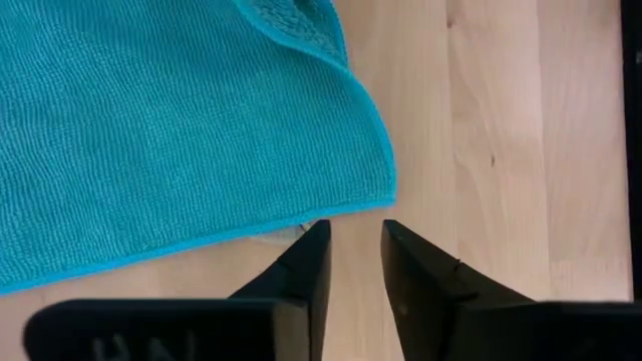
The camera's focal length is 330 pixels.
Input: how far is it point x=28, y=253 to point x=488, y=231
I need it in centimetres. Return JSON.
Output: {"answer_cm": 21.7}
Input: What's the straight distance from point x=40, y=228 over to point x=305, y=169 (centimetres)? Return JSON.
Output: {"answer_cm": 12.0}
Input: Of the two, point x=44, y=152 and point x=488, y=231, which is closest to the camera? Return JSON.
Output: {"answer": "point x=44, y=152"}
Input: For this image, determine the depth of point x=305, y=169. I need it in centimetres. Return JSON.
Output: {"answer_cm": 15.5}
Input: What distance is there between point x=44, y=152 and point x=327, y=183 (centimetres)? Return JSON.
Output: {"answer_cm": 12.6}
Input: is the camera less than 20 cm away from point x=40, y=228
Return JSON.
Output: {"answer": true}
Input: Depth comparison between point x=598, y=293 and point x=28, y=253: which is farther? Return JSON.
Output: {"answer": "point x=598, y=293"}
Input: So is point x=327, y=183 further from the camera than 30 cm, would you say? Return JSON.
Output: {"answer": false}
